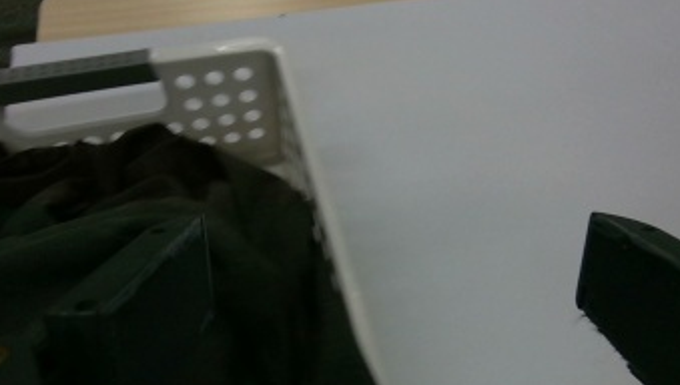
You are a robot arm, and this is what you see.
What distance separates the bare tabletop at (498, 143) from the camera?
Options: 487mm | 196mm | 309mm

309mm

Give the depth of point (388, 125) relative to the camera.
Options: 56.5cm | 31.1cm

31.1cm

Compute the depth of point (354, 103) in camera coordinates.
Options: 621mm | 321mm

321mm

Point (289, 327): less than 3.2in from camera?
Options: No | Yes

No

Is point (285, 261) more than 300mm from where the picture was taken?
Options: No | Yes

No

